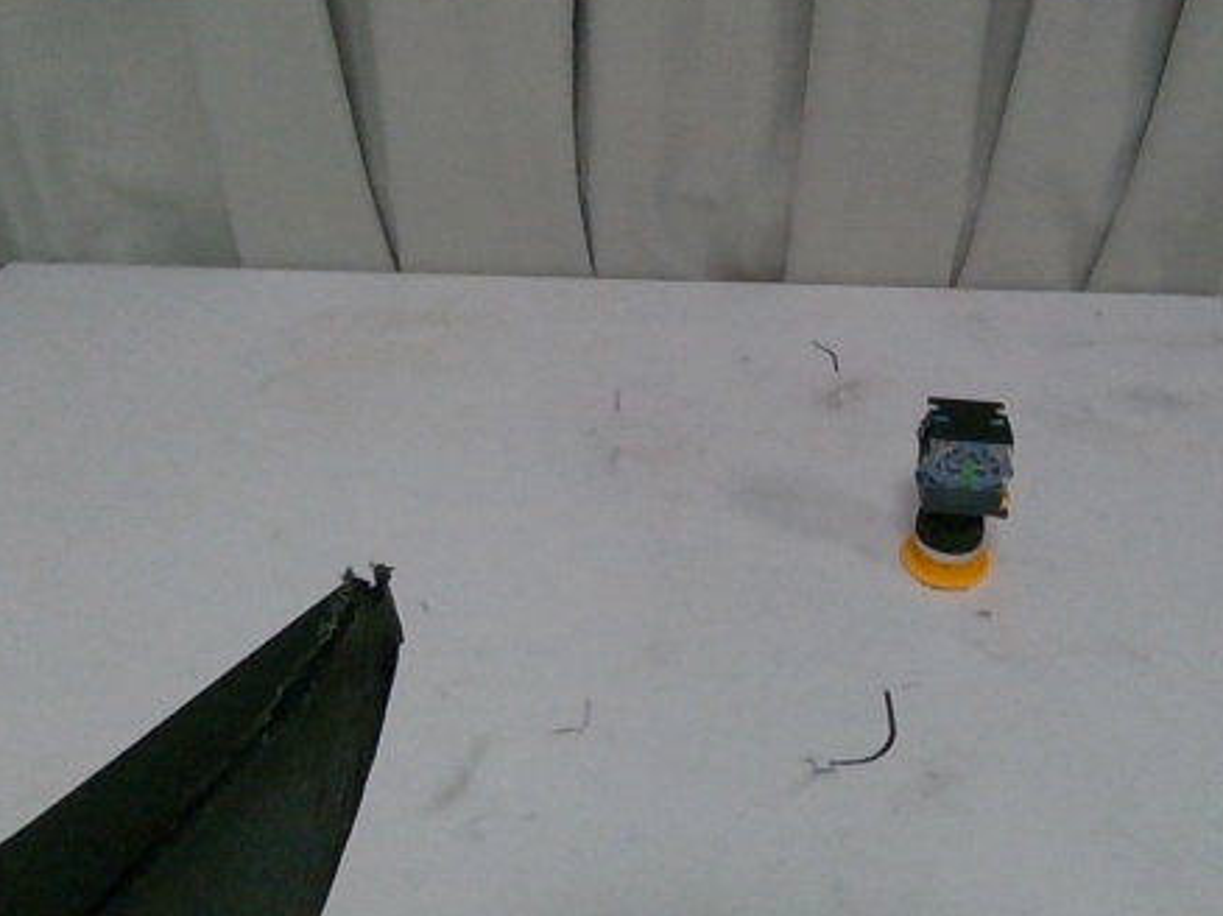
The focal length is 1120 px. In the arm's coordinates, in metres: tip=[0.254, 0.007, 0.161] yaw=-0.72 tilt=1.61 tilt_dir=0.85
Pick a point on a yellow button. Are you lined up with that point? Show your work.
Yellow button: at (956, 490)
Going straight down, the gripper lands: below the image
Error right in the image: about 0.091 m
Error up in the image: about 0.291 m
Image right, in the arm's axes = (cos(yaw), sin(yaw)) = (cos(-0.72), sin(-0.72)) = (0.752, -0.659)
Image up, in the arm's axes = (-sin(yaw), cos(yaw)) = (0.659, 0.752)
Move = error right * image right + error up * image up = 0.091 * (0.752, -0.659) + 0.291 * (0.659, 0.752) = (0.260, 0.159) m
Goal = tip + move = (0.254, 0.007) + (0.260, 0.159) = (0.514, 0.166) m
Length of the move = sqrt(0.260^2 + 0.159^2) = 0.305 m
Lined up (within 0.02 m)? 0.305 >= 0.02, so no
